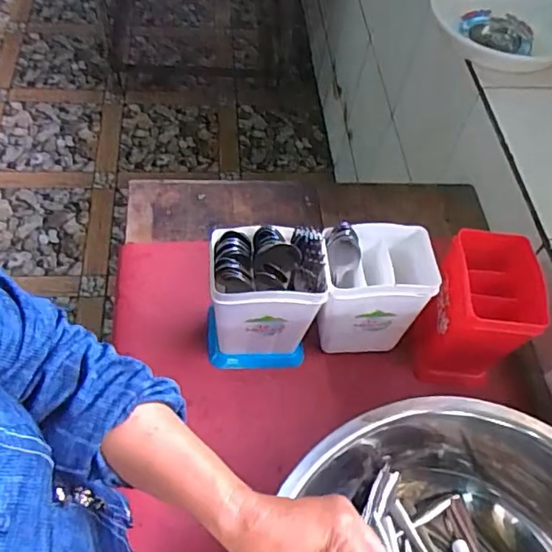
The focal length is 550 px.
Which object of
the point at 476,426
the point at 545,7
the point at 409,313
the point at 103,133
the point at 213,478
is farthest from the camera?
the point at 103,133

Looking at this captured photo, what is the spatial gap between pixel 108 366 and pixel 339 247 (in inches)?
12.21

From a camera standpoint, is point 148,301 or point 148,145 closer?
point 148,301

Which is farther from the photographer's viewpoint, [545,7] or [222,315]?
[545,7]

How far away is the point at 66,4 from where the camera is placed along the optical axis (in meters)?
2.054

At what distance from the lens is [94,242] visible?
5.184ft

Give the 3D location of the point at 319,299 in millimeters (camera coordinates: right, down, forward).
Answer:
(45, 25, 572)

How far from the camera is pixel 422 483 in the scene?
0.596 meters

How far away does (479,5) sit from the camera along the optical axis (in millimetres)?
1012

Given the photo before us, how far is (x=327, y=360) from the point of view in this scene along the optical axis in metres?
0.709

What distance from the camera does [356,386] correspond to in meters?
0.706

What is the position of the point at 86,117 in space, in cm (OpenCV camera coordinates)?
(-61.9, -51.8, 179.6)

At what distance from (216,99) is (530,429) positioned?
1626 mm

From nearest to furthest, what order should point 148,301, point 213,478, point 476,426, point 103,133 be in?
point 213,478 → point 476,426 → point 148,301 → point 103,133

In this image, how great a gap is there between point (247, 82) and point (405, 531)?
1655mm

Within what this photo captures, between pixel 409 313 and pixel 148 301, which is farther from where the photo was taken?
pixel 148 301

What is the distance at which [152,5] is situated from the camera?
211.3cm

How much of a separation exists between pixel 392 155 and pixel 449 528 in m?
1.407

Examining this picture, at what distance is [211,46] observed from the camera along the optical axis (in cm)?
213.9

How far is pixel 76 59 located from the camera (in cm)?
192.6

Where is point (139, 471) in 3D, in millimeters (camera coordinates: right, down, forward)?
(-91, 129, 361)

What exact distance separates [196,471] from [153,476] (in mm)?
31

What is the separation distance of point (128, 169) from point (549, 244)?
1.327 metres
